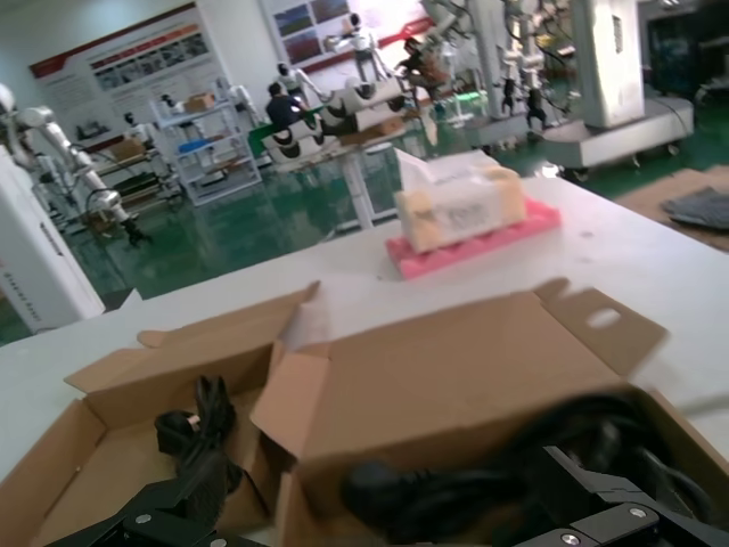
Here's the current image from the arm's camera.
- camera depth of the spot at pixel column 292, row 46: 586 centimetres
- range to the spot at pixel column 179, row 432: 42 centimetres
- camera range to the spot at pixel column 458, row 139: 424 centimetres
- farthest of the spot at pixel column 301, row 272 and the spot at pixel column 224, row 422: The spot at pixel column 301, row 272
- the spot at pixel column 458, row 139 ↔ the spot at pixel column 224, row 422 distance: 421 centimetres
